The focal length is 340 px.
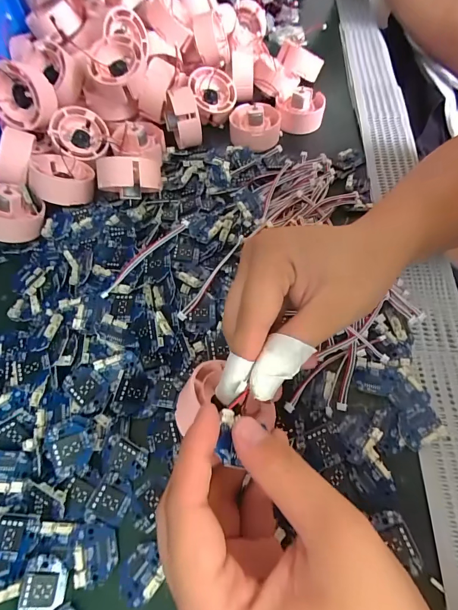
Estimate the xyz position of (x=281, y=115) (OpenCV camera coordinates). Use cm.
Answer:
(5.6, -20.2, 36.0)

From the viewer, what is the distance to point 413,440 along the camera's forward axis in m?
0.204

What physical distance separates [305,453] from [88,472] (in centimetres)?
13.3

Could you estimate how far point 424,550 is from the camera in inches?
7.21

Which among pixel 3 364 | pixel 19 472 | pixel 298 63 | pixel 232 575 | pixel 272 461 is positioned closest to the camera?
pixel 232 575

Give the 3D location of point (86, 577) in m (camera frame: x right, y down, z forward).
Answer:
(-0.076, 0.145, 0.180)

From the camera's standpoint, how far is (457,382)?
0.226 meters

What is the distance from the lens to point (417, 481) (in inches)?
7.84

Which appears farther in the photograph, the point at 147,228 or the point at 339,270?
the point at 147,228

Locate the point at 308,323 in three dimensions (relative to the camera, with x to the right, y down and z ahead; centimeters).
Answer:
(4.0, 0.9, 17.0)

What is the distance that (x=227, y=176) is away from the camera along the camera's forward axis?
0.320 m

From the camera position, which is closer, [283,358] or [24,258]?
[283,358]

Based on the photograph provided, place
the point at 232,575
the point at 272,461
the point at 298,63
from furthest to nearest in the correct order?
the point at 298,63, the point at 272,461, the point at 232,575

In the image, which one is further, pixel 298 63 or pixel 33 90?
pixel 298 63

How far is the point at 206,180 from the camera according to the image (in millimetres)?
323

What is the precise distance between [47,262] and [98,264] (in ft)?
0.194

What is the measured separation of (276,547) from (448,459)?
0.126 m

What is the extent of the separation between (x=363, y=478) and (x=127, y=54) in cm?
40.2

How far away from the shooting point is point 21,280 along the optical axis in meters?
0.282

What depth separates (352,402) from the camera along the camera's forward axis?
226mm

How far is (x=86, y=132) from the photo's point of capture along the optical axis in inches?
13.72

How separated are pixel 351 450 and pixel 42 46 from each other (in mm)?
445

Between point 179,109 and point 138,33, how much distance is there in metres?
0.107
